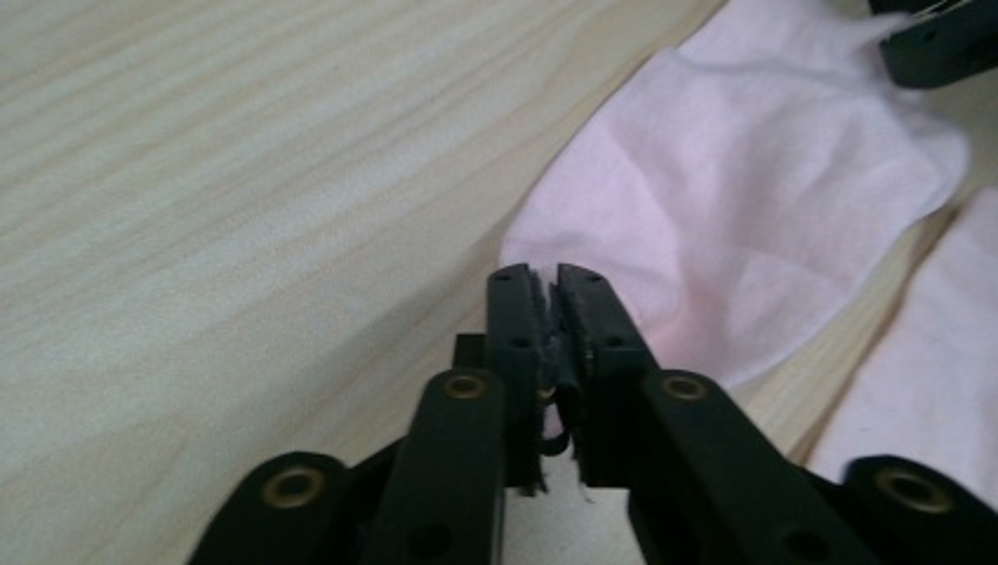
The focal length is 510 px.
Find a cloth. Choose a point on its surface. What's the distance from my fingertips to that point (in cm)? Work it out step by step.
Where the fingertips would meet: at (542, 316), depth ≈ 11.4 cm
Cloth: at (740, 182), depth ≈ 13.5 cm
Ahead = object depth − fingertip depth = 13.5 − 11.4 = 2.1 cm
Right of the fingertips ≈ 5.4 cm
Down from the fingertips ≈ -3.4 cm
Distance = √(ahead² + right² + down²) = √(2.1² + 5.4² + (-3.4)²) = 6.7 cm
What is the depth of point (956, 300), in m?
0.15
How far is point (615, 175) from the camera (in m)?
0.13
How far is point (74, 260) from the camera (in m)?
0.10
